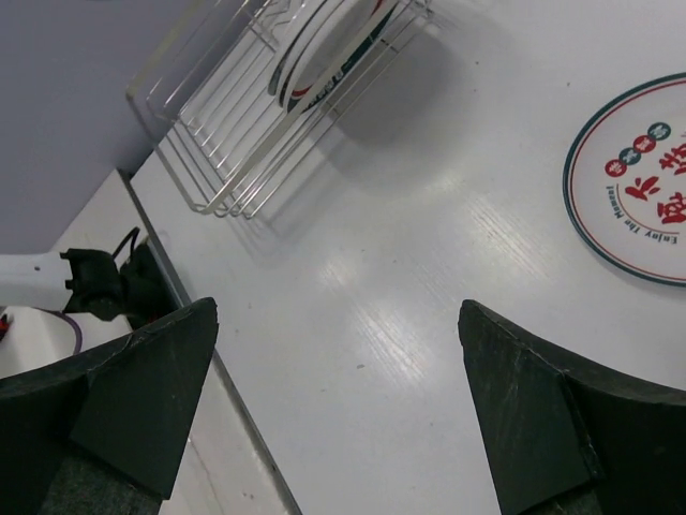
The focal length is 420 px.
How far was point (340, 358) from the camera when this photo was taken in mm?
510

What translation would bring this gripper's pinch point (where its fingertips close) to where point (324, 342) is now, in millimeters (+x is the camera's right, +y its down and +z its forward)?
(-29, 90, 377)

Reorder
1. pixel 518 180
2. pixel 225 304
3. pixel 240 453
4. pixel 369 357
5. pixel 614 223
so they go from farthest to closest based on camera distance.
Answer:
pixel 225 304
pixel 240 453
pixel 369 357
pixel 518 180
pixel 614 223

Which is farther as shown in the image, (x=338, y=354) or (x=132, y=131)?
(x=132, y=131)

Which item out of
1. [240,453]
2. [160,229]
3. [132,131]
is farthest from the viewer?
[132,131]

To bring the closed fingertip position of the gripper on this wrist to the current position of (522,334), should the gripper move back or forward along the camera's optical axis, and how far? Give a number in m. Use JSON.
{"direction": "back", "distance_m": 0.047}

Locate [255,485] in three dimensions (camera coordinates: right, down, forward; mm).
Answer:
(-121, 289, 526)

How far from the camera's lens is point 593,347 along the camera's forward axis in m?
0.389

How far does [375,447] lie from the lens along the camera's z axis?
0.467 metres

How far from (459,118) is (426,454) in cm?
38.1

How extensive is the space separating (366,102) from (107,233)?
0.543 meters

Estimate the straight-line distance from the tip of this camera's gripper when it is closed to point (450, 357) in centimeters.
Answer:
33.2

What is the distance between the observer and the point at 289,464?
0.513 meters

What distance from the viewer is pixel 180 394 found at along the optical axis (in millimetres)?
118

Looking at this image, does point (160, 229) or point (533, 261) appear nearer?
point (533, 261)

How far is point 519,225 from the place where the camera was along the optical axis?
44.4cm

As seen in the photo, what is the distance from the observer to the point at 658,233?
0.383m

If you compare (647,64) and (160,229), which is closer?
(647,64)

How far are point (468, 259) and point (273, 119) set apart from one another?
0.372 meters

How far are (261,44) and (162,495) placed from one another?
719 millimetres

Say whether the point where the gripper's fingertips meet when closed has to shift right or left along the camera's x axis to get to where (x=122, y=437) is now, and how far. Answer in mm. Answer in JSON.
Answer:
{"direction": "left", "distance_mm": 44}

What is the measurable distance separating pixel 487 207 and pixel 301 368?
297mm

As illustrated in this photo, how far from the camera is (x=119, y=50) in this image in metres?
0.669

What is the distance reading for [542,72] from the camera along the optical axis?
0.467 m

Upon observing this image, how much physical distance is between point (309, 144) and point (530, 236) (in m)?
0.328

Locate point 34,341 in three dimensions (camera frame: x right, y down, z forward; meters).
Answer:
(-0.638, 0.174, 0.838)

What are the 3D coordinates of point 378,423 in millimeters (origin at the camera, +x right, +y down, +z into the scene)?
(31, 188, 471)
